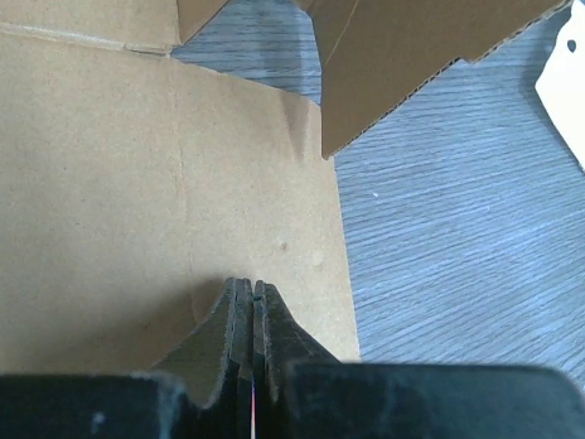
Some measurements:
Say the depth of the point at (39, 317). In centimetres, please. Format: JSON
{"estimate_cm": 12.1}
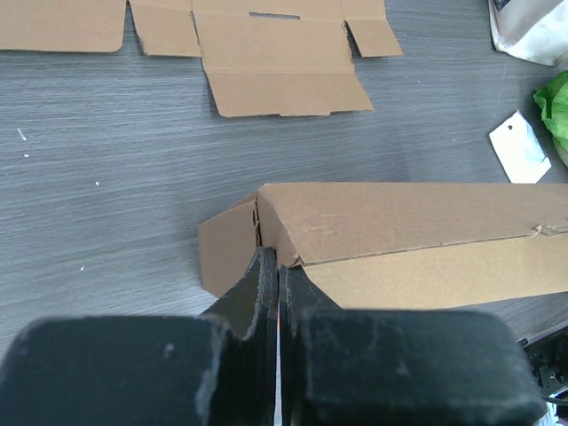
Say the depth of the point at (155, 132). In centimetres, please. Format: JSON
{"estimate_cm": 32.0}
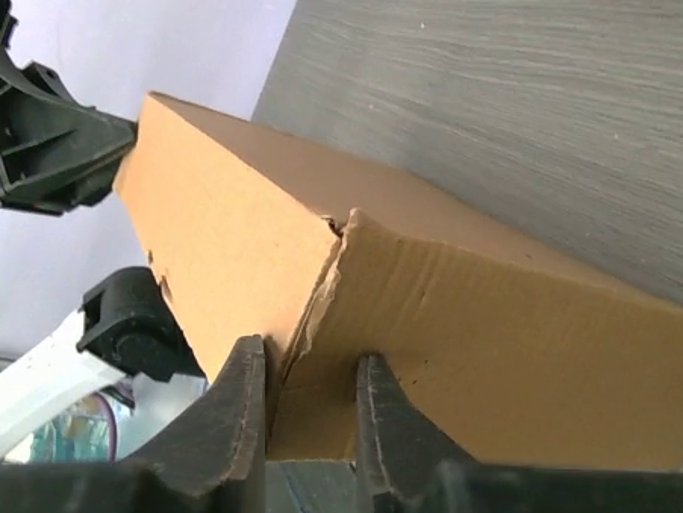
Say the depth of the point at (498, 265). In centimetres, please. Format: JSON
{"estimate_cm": 14.2}
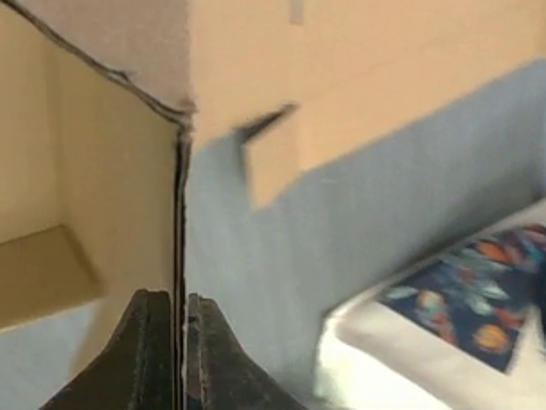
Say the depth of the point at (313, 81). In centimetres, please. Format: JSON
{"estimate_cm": 49.9}
